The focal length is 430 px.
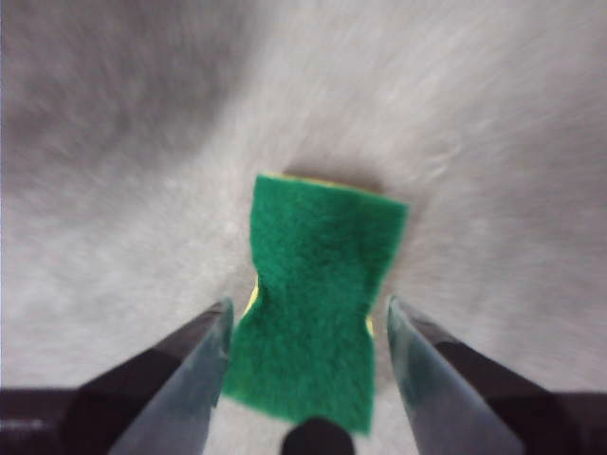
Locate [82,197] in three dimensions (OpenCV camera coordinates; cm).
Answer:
(-11.9, -1.5, 22.5)

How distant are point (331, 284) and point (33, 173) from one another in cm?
17.0

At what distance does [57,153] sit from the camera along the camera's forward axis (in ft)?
0.741

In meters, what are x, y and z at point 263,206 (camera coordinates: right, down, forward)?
(-0.021, -0.009, 0.186)

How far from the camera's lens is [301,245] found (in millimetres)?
180

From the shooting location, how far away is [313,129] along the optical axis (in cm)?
22.1

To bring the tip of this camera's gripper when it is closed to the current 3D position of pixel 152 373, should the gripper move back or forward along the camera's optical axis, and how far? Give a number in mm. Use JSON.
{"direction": "back", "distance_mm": 49}

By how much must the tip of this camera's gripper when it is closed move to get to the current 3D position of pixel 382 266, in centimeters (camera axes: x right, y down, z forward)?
(3.1, -0.8, 5.0)

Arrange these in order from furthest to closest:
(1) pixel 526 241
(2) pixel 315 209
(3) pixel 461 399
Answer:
1. (1) pixel 526 241
2. (2) pixel 315 209
3. (3) pixel 461 399

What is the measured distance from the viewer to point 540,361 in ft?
0.677

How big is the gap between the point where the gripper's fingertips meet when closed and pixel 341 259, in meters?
0.049

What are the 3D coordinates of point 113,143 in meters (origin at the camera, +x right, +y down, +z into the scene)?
(-0.104, -0.043, 0.225)

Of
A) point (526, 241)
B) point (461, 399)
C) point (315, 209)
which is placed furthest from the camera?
point (526, 241)

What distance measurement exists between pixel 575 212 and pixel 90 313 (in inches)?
9.77

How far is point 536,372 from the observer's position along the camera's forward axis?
20.6 centimetres

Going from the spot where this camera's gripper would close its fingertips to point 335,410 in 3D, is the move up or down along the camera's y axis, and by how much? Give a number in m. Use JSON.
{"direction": "down", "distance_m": 0.049}

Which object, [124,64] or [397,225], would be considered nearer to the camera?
[397,225]

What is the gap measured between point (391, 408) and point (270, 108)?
0.162 meters

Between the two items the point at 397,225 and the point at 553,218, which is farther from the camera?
the point at 553,218

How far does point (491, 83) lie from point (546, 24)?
0.140 ft

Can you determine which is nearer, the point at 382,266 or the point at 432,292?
the point at 382,266

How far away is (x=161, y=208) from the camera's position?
222 mm

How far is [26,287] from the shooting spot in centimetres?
22.3

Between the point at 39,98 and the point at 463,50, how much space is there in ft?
0.733

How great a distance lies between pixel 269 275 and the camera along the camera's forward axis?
0.600 feet

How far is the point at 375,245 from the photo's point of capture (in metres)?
0.182

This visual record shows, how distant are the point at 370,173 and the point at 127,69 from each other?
13.9 centimetres
